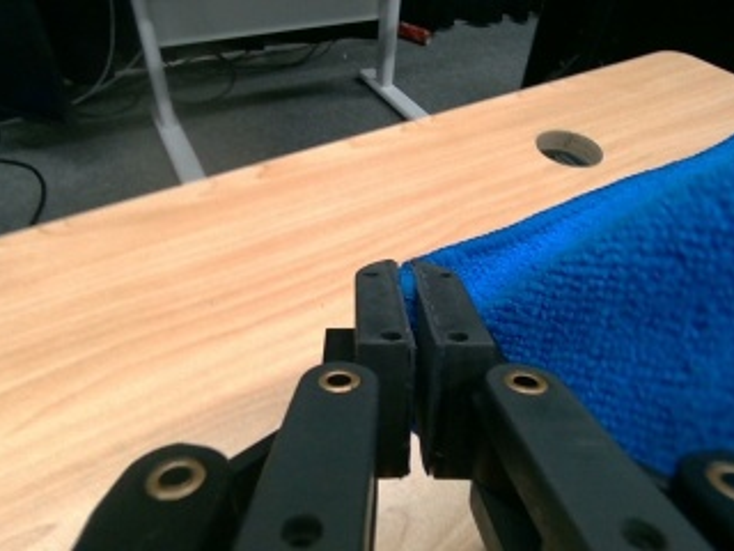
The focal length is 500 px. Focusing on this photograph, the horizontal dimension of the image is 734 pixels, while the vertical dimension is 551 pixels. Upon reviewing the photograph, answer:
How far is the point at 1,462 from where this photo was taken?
0.620 ft

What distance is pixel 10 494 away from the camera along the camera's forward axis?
0.182 meters

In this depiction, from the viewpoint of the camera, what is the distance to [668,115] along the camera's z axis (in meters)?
0.422

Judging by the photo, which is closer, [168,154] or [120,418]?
[120,418]

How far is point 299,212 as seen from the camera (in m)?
0.304

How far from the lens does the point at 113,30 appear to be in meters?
1.499

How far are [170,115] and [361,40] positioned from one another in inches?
38.01

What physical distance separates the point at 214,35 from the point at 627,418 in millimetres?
1553

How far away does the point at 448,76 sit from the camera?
1.886 metres

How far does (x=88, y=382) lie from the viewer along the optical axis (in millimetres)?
216

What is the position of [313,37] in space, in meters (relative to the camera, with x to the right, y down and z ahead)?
(-0.213, -0.933, 1.936)

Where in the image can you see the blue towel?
(657, 334)

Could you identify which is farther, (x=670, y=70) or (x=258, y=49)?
(x=258, y=49)

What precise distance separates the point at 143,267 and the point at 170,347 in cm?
5.8

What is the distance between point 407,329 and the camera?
0.084 meters

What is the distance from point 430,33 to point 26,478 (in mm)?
2284

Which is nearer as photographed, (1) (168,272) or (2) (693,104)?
(1) (168,272)

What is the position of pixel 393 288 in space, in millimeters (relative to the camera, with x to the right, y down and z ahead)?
(5, 3, 100)
